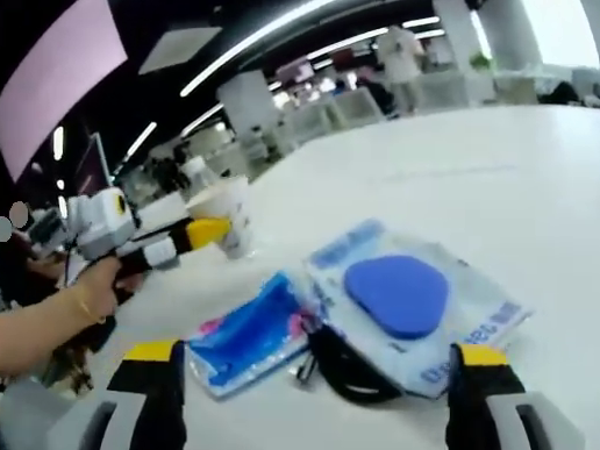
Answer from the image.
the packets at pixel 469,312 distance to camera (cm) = 12.8
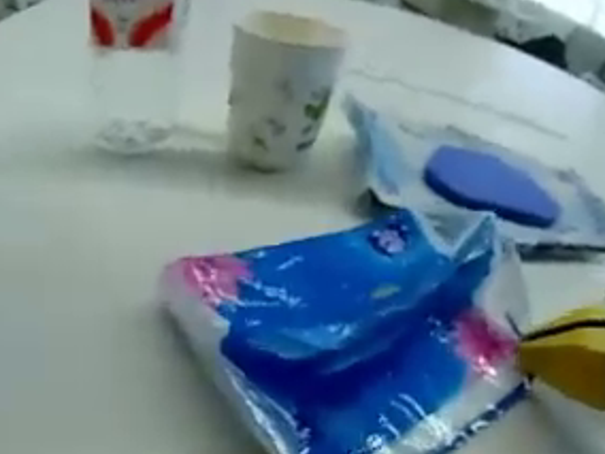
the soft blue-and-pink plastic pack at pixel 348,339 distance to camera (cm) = 14.9
